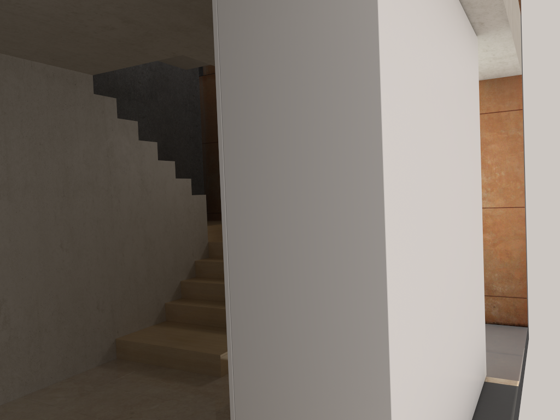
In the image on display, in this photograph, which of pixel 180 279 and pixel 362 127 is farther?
pixel 180 279

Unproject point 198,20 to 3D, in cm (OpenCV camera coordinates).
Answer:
(-50, -116, 298)

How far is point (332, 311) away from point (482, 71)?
390 centimetres

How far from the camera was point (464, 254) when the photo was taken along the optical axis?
9.13 feet

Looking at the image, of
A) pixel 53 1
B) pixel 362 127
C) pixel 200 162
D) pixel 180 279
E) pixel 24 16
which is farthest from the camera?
pixel 200 162

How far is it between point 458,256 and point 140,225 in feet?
10.0

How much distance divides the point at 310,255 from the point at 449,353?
1.15 metres

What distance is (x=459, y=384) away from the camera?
100 inches

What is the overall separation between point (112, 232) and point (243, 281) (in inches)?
116

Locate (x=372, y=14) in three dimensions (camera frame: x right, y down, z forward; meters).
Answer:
(0.28, -0.58, 1.44)

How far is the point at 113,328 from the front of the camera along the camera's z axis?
4319mm

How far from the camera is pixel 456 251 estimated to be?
2.56 meters

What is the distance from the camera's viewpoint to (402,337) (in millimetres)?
1599

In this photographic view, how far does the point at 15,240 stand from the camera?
354 centimetres

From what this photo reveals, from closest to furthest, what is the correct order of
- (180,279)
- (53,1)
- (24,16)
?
(53,1) → (24,16) → (180,279)

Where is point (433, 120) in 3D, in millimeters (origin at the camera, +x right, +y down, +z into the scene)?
(662, -386, 2093)

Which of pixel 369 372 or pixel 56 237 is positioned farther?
pixel 56 237

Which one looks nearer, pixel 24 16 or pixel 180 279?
pixel 24 16

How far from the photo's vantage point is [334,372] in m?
1.56

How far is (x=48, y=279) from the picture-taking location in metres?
3.77

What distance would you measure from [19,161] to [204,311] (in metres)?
2.09

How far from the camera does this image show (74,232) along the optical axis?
398 cm

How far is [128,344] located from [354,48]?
361 centimetres
